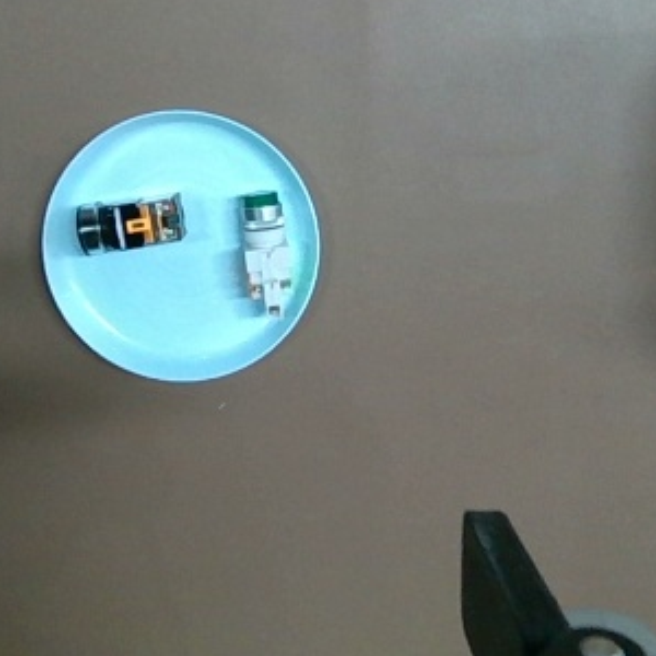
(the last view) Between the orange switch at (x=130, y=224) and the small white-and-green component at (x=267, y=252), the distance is 9.1 centimetres.
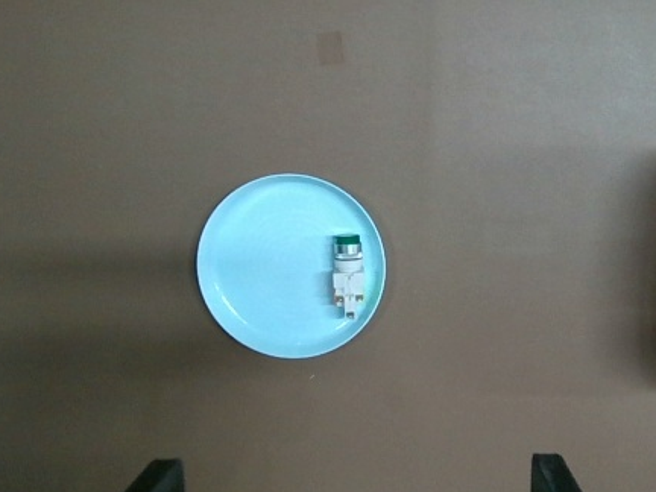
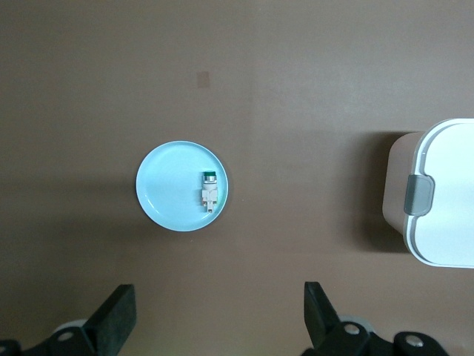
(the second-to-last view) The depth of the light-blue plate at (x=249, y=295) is 59.4 centimetres.
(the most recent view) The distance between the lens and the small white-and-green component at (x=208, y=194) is 56.0 centimetres.
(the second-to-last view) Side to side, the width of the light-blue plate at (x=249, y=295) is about 18.8 centimetres.
